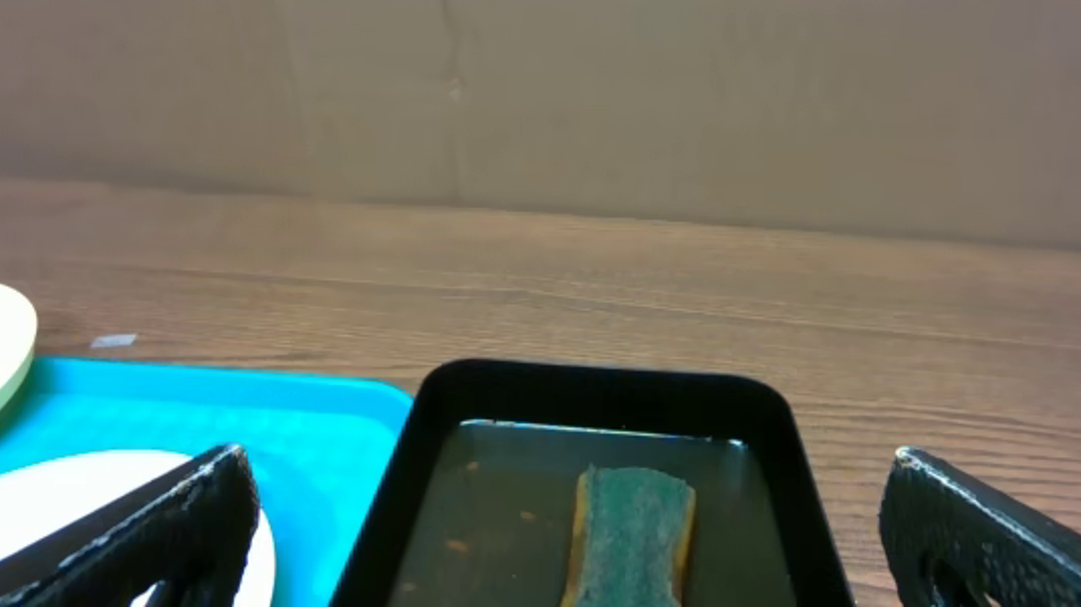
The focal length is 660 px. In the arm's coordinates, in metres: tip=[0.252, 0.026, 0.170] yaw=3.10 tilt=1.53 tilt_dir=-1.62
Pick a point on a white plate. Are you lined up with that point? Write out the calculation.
White plate: at (67, 487)
Going straight down, the gripper lands: below the picture
Error right in the picture ~ -0.223 m
Error up in the picture ~ 0.144 m
Picture right, in the arm's axes = (cos(yaw), sin(yaw)) = (cos(3.10), sin(3.10)) = (-0.999, 0.042)
Picture up, in the arm's axes = (-sin(yaw), cos(yaw)) = (-0.042, -0.999)
Move = error right * picture right + error up * picture up = -0.223 * (-0.999, 0.042) + 0.144 * (-0.042, -0.999) = (0.217, -0.153) m
New position = tip + move = (0.252, 0.026) + (0.217, -0.153) = (0.469, -0.127) m
Length of the move = sqrt(0.217**2 + (-0.153)**2) = 0.266 m
Lined up (within 0.02 m)? 0.266 >= 0.02, so no
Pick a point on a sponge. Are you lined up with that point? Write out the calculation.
Sponge: at (636, 505)
Going straight down, the gripper lands: below the picture
Error right in the picture ~ 0.034 m
Error up in the picture ~ 0.130 m
Picture right, in the arm's axes = (cos(yaw), sin(yaw)) = (cos(3.10), sin(3.10)) = (-0.999, 0.042)
Picture up, in the arm's axes = (-sin(yaw), cos(yaw)) = (-0.042, -0.999)
Move = error right * picture right + error up * picture up = 0.034 * (-0.999, 0.042) + 0.130 * (-0.042, -0.999) = (-0.039, -0.128) m
New position = tip + move = (0.252, 0.026) + (-0.039, -0.128) = (0.213, -0.102) m
Length of the move = sqrt((-0.039)**2 + (-0.128)**2) = 0.134 m
Lined up (within 0.02 m)? 0.134 >= 0.02, so no
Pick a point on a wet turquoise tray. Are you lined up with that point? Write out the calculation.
Wet turquoise tray: at (313, 424)
Going straight down, the gripper lands: below the picture
Error right in the picture ~ -0.136 m
Error up in the picture ~ 0.208 m
Picture right, in the arm's axes = (cos(yaw), sin(yaw)) = (cos(3.10), sin(3.10)) = (-0.999, 0.042)
Picture up, in the arm's axes = (-sin(yaw), cos(yaw)) = (-0.042, -0.999)
Move = error right * picture right + error up * picture up = -0.136 * (-0.999, 0.042) + 0.208 * (-0.042, -0.999) = (0.127, -0.214) m
New position = tip + move = (0.252, 0.026) + (0.127, -0.214) = (0.379, -0.188) m
Length of the move = sqrt(0.127**2 + (-0.214)**2) = 0.249 m
Lined up (within 0.02 m)? 0.249 >= 0.02, so no
